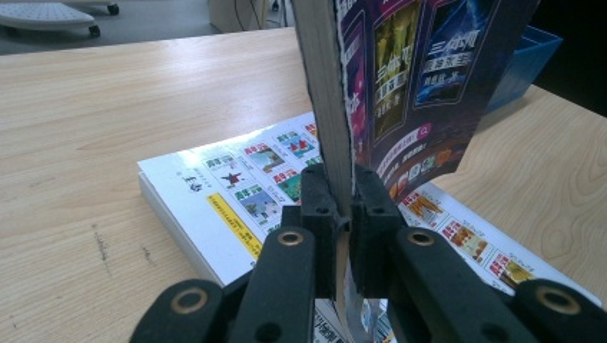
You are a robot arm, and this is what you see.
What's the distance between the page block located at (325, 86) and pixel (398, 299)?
5.5 centimeters.
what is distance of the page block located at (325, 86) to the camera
7.5 centimeters.
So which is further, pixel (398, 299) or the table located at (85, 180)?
The table located at (85, 180).
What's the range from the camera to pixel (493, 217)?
27.6 centimeters.
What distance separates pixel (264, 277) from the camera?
6.0 centimeters.
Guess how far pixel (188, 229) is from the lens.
17.9 centimeters.
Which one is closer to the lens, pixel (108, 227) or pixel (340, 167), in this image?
Pixel (340, 167).
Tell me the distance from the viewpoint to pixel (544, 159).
37.0 centimeters.
